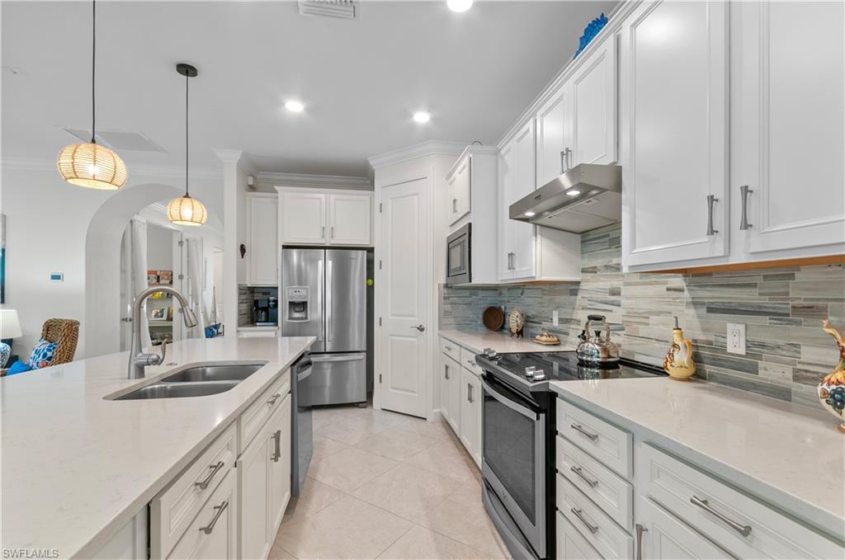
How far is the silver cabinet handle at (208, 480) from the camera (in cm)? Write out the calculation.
Endpoints: (223, 461), (199, 488)
Real span: about 9.8 cm
Span in the image = sqrt((223 - 199)^2 + (488 - 461)^2) = 36 px
Focal length: about 350 px
Depth = focal length * real span / span in the image = 350 * 9.8 / 36 = 95.3 cm
